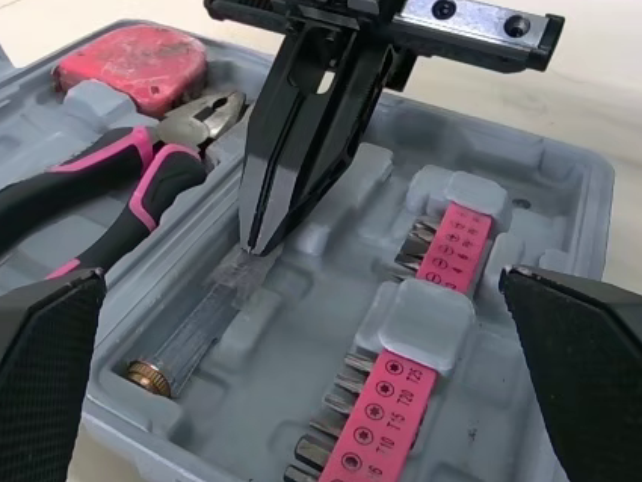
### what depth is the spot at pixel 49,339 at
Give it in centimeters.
7.5 cm

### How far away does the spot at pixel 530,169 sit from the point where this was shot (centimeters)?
25.8 cm

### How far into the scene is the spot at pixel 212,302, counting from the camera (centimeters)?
18.0 cm

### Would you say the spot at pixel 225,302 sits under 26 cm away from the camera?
yes

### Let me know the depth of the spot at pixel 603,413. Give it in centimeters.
7.8 cm

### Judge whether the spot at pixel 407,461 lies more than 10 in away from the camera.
no

